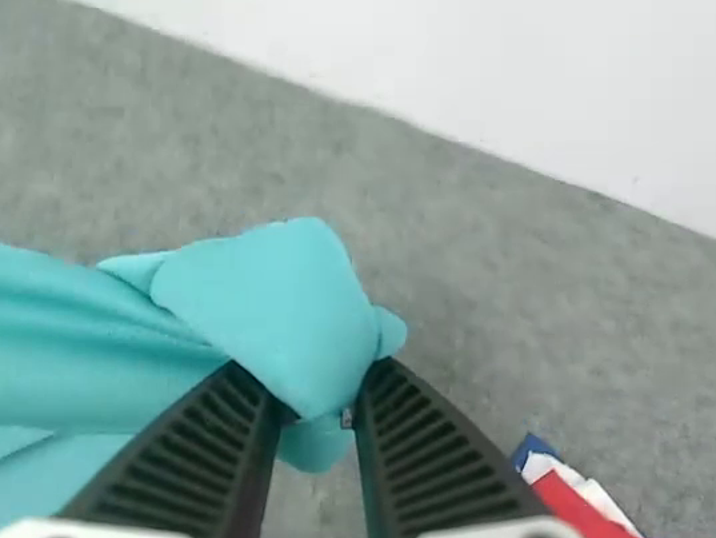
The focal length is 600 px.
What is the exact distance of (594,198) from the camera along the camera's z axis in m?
0.533

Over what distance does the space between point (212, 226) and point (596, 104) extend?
30.6 centimetres

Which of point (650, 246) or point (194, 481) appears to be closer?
point (194, 481)

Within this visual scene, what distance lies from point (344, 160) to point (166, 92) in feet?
0.452

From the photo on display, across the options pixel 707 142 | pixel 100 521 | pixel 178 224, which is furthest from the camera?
pixel 707 142

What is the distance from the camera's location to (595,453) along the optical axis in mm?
416

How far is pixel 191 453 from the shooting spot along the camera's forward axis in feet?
0.311

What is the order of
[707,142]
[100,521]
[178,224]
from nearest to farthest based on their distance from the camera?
[100,521] → [178,224] → [707,142]

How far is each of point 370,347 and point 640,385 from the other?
39.6 cm

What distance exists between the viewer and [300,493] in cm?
34.1

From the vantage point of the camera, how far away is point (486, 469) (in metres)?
0.092

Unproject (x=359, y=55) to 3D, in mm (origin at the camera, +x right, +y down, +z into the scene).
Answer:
(1, -164, 458)

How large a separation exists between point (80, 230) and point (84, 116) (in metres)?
0.086

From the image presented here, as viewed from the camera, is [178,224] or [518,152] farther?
[518,152]

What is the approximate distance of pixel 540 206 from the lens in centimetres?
50.7

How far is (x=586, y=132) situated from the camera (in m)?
0.487

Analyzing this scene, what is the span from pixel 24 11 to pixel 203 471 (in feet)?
1.469

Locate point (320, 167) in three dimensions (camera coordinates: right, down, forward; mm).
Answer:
(-28, -76, 447)

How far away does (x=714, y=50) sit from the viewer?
409mm

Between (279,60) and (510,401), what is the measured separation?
0.308m

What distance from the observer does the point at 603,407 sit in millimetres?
435

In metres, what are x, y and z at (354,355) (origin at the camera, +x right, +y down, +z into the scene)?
(-0.001, 0.018, 0.124)

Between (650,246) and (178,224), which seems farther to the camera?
(650,246)
